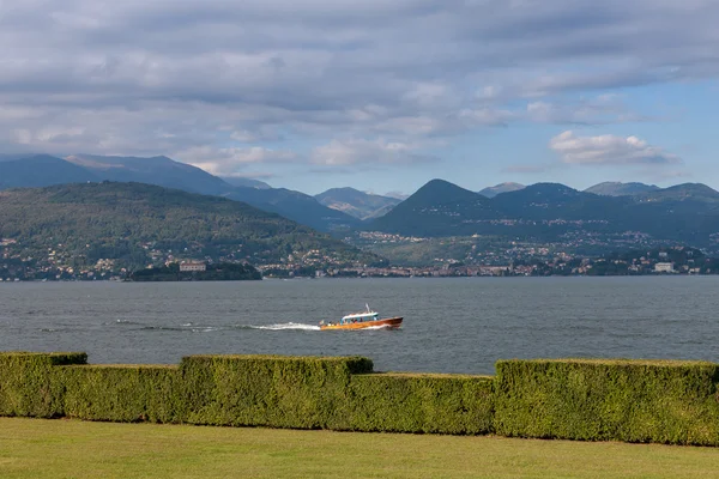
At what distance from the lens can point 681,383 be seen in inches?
753

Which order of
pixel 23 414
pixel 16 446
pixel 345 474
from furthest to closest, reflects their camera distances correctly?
1. pixel 23 414
2. pixel 16 446
3. pixel 345 474

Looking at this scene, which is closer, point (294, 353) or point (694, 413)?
point (694, 413)

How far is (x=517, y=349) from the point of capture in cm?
6381

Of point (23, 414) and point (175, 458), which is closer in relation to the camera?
point (175, 458)

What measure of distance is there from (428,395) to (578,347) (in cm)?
4587

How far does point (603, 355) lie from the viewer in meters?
59.3

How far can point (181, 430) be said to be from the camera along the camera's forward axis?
2148 centimetres

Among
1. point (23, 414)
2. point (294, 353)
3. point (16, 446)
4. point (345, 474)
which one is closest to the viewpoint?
point (345, 474)

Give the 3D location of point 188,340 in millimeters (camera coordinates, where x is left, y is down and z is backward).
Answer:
(13148, 7797, -75625)

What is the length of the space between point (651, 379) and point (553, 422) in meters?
2.15

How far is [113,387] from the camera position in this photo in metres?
22.9

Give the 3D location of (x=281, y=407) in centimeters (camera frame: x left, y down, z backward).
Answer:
(174, 373, -2175)

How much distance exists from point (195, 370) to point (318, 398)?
10.1 feet

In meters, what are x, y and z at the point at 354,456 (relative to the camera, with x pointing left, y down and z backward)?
(0.10, 3.91, -17.66)

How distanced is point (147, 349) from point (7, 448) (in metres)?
51.5

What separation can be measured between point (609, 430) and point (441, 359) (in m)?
37.9

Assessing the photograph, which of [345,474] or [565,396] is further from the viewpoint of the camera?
[565,396]

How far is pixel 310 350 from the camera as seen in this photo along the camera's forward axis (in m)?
67.3

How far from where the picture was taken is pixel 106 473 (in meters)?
16.1

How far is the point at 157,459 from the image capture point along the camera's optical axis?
1747cm

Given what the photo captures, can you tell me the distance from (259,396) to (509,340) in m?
50.9

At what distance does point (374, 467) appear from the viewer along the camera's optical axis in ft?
54.4
